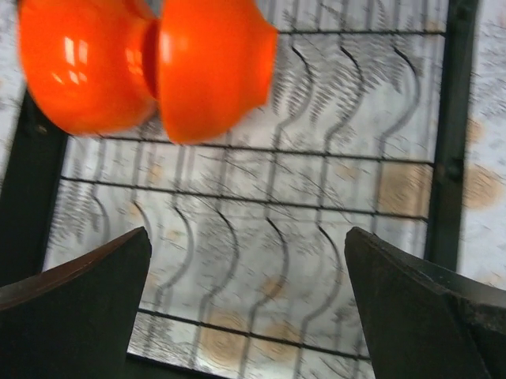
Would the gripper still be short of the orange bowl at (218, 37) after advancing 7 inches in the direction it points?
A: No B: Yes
A
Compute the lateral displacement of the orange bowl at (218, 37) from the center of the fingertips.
0.6 inches to the left
